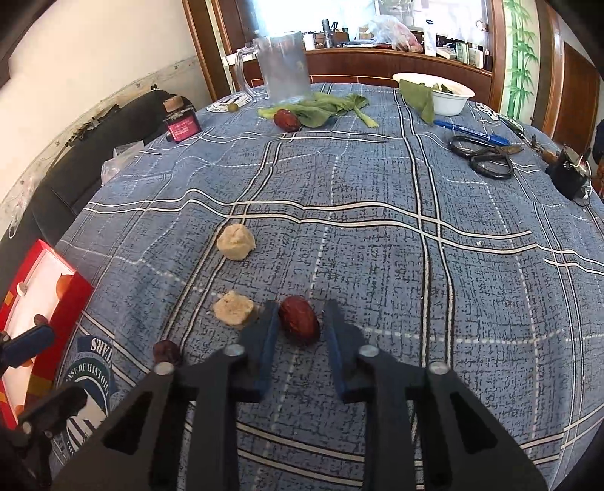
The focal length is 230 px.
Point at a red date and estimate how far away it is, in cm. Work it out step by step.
Position in the image: (298, 319)
Endpoints: (290, 295), (308, 345)
Apparent size = sqrt((308 - 290)**2 + (345 - 295)**2) = 53 px
Physical size ~ 2.8 cm
Distance from the camera = focal length * physical size / apparent size = 230 * 2.8 / 53 = 12.2 cm
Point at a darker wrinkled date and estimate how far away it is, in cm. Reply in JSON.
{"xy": [167, 351], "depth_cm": 10.7}
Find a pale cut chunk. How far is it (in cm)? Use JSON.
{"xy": [233, 308], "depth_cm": 12.1}
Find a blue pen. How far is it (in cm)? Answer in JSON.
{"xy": [471, 133], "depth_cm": 23.3}
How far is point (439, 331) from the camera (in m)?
0.106
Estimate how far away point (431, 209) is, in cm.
15.2
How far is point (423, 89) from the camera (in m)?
0.245
